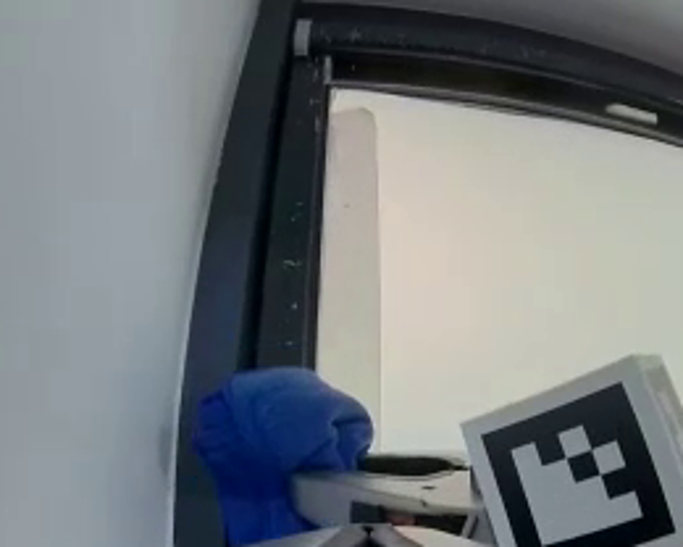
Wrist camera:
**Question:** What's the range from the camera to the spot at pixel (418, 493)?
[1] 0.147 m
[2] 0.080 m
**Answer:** [1]

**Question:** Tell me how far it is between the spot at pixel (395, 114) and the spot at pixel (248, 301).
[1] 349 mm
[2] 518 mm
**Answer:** [1]

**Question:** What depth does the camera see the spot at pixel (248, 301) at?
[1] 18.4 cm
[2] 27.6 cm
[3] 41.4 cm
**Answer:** [2]

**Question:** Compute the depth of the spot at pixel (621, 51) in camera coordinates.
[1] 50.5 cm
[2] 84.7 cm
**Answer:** [1]

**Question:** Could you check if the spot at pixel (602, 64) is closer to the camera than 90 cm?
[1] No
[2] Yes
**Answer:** [2]

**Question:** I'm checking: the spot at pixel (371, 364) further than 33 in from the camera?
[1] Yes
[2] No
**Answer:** [2]

